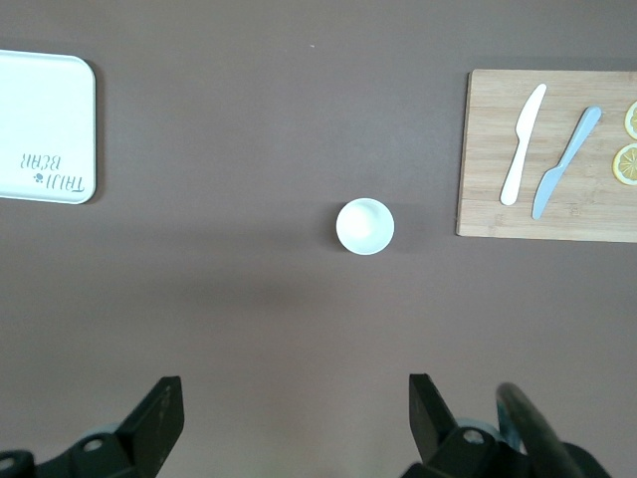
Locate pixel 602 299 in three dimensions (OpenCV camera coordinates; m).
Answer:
(0.440, 0.091, 0.595)

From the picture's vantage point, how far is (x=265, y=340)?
0.63 metres

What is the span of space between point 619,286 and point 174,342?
0.71 metres

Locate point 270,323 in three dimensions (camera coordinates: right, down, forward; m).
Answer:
(-0.082, 0.134, 0.625)

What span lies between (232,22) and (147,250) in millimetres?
371

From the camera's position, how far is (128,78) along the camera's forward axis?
22.73 inches

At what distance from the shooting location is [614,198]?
562 mm

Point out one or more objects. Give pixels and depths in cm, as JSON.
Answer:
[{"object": "cutting board", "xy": [557, 209], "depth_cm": 56.6}]

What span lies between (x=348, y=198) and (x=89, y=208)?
1.356 feet

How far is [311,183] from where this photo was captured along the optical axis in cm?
59.0

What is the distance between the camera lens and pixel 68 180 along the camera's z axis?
60.1 centimetres

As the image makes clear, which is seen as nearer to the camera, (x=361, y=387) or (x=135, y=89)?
(x=135, y=89)

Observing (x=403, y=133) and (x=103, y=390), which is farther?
(x=103, y=390)

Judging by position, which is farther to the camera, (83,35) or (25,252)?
(25,252)

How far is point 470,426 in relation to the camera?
0.11 meters

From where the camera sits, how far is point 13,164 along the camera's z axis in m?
0.60

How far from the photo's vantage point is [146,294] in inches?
24.69

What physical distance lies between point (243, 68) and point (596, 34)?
0.51 m
